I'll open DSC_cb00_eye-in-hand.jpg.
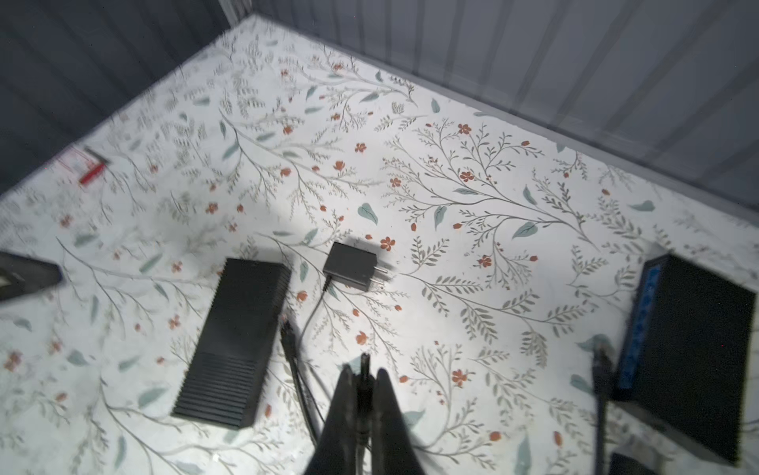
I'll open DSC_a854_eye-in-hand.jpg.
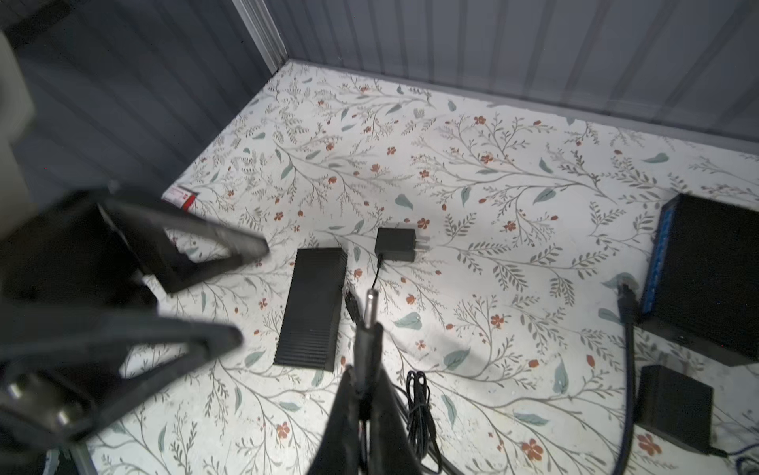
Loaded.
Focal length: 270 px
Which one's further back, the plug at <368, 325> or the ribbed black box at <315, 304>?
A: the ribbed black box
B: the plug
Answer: A
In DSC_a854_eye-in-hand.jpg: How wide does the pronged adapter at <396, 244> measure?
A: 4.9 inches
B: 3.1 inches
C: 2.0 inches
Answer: C
